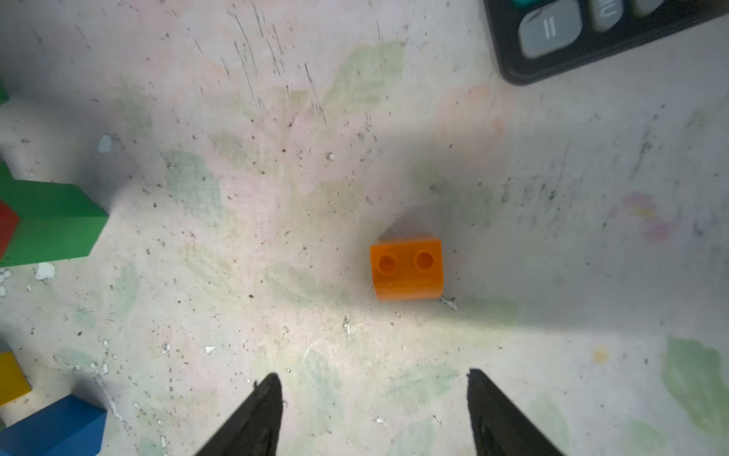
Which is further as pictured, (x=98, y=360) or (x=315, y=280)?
(x=98, y=360)

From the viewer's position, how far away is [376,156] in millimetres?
141

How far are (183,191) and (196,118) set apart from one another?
0.137 feet

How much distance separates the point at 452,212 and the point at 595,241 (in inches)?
2.82

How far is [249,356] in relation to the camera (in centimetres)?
16.0

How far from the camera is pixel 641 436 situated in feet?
0.43

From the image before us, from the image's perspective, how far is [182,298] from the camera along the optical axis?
164mm

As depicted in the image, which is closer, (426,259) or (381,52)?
(426,259)

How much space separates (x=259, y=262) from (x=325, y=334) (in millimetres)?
56

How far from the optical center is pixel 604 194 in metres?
0.13

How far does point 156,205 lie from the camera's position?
0.16m

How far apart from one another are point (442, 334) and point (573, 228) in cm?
8.4

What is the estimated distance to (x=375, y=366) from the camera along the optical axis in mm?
150

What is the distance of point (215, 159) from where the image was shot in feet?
0.51

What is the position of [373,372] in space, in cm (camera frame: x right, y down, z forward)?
(0.3, 7.4, 15.0)

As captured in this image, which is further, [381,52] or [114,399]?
[114,399]

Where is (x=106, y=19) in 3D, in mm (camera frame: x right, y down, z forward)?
(-161, -124, 158)

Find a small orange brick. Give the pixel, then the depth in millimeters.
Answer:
[407,268], 113 millimeters
